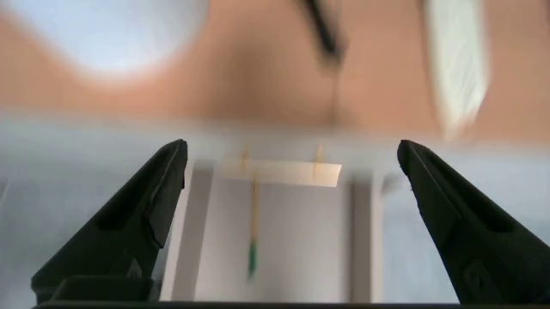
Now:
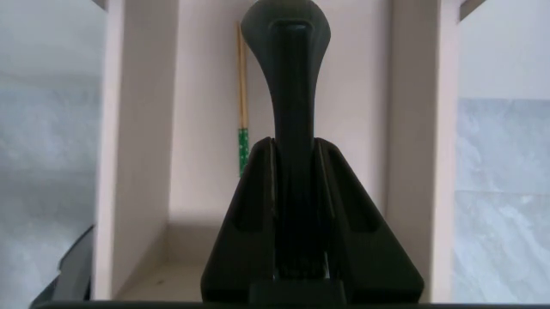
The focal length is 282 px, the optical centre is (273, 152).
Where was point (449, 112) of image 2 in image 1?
[378, 252]
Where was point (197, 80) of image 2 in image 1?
[223, 206]
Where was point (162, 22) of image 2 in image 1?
[207, 173]
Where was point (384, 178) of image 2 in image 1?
[348, 284]
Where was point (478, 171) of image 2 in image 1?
[437, 272]
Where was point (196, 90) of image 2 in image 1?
[221, 213]
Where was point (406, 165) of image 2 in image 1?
[359, 279]
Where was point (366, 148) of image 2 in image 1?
[336, 261]
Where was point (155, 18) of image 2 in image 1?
[204, 174]
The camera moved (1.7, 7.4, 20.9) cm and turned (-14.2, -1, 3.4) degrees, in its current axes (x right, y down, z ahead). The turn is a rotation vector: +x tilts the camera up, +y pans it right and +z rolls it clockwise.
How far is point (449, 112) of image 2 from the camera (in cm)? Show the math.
In image 1: (378, 252)
Lens distortion: small
Without the rotation = (378, 252) rotated by (14.2, 1, -3.4) degrees = (382, 173)
Shift in x = 382 − 449 = -67 px
Pixels from centre = 382 − 273 = 109 px
Depth = (focal length × move right − pixels from centre × move ahead) ÷ shift = (282 × 1.7 − 109 × 20.9) ÷ (-67) = (479.4 − 2278.1) ÷ (-67) = -1798.7 ÷ (-67) = 26.8 cm
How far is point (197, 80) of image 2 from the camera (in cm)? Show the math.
In image 1: (223, 206)
Lens distortion: small
Without the rotation = (223, 206) rotated by (14.2, 1, -3.4) degrees = (230, 138)
Shift in y = 138 − 80 = 58 px
Pixels from centre = 138 − 152 = -14 px
Depth = (focal length × move down − pixels from centre × move ahead) ÷ shift = (282 × 7.4 − (-14) × 20.9) ÷ 58 = (2086.8 − (-292.6)) ÷ 58 = 2379.4 ÷ 58 = 41.0 cm
